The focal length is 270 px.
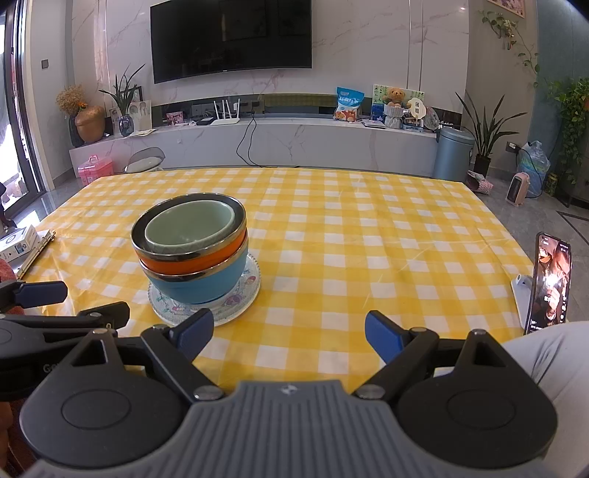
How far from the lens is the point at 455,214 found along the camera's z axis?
52.5 cm

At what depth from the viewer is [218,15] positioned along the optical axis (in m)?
1.39

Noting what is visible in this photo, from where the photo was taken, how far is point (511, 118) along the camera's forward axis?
4.965 feet

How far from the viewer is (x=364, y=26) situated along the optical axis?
1.43 m

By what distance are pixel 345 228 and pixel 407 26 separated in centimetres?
193.7

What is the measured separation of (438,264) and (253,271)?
0.943 ft

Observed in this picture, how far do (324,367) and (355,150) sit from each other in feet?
5.77

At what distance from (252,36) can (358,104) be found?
91.5cm

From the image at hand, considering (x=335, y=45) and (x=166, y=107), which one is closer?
(x=335, y=45)

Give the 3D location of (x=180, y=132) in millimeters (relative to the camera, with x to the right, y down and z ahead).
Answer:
(-811, -861, 1807)

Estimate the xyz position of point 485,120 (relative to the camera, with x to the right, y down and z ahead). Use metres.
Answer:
(1.488, -0.973, 1.547)

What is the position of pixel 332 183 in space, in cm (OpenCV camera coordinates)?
(10.1, -15.3, 63.9)

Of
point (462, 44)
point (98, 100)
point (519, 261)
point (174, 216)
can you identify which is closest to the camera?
point (174, 216)

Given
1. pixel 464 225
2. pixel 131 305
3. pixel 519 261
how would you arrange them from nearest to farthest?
pixel 131 305 < pixel 519 261 < pixel 464 225

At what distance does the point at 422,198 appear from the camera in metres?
0.58

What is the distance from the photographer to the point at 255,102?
187.1 cm

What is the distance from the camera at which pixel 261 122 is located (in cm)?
175.8

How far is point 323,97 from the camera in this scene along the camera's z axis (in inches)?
71.43

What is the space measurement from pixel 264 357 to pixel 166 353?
22.3 cm

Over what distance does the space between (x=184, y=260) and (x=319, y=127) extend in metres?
1.71

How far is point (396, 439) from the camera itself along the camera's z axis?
0.133ft

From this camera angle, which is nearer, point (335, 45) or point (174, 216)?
point (174, 216)
